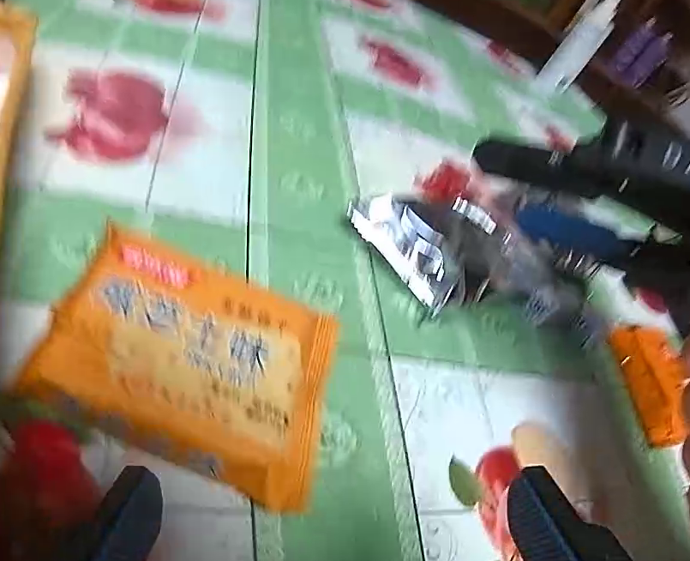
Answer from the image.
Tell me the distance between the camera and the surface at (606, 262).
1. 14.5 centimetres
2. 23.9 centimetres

2

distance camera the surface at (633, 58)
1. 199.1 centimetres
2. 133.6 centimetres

2

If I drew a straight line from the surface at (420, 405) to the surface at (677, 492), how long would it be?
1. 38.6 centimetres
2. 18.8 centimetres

2

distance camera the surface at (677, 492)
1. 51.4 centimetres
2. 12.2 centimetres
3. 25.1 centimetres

3

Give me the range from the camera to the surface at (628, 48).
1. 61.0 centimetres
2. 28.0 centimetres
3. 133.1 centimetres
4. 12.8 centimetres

3

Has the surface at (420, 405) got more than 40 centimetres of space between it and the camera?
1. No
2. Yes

1

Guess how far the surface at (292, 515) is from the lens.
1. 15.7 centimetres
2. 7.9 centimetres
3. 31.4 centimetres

1

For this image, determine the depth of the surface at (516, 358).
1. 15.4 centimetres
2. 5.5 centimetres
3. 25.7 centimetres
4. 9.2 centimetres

3

